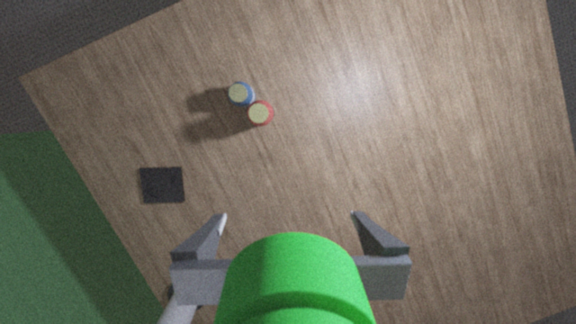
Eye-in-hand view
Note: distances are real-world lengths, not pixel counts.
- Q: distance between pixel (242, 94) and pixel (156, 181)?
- About 28.2 cm.
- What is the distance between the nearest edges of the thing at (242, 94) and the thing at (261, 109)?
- About 0.6 cm.
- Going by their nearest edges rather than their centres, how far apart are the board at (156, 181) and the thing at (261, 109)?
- About 18.7 cm.
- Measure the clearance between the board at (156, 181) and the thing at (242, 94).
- About 18.0 cm.
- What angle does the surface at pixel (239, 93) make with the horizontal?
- About 1 deg.
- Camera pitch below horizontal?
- About 79 deg.
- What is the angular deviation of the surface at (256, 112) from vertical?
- About 90 deg.
